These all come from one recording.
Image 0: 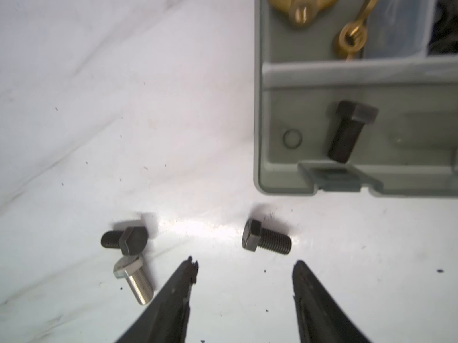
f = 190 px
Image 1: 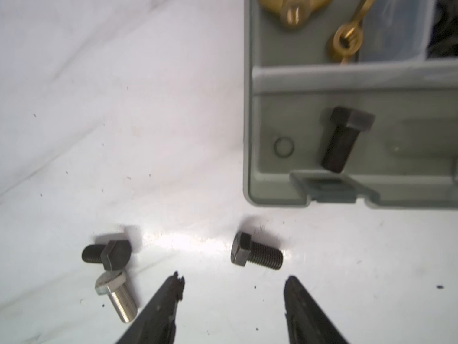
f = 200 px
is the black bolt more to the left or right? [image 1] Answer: left
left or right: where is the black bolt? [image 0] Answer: left
